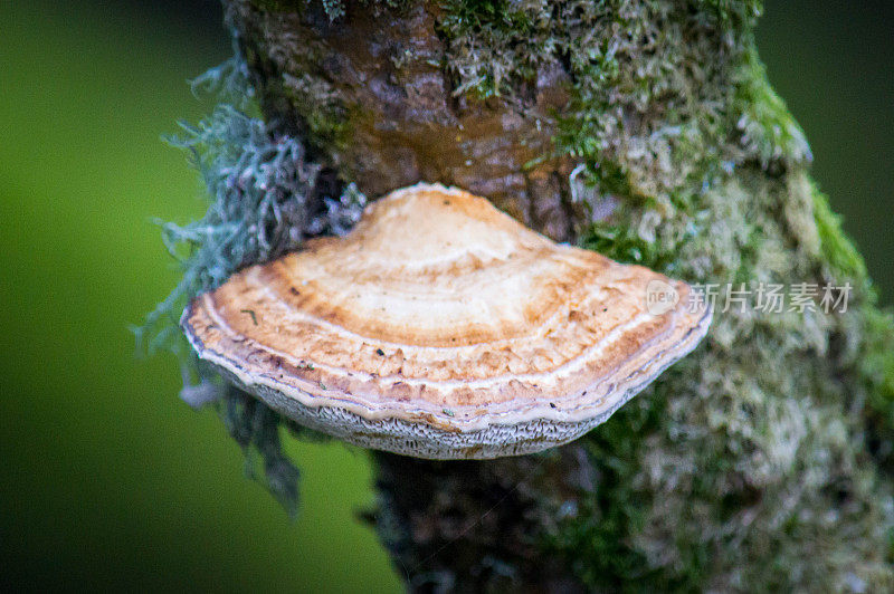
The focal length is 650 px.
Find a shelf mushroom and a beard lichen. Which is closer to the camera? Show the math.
Shelf mushroom: pixel (445, 331), depth ≈ 12.6 cm
Beard lichen: pixel (241, 238), depth ≈ 16.2 cm
Compare the depths: 12.6 < 16.2
Closer to the camera: shelf mushroom
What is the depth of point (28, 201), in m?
0.237
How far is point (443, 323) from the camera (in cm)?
12.7
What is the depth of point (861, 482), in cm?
21.1
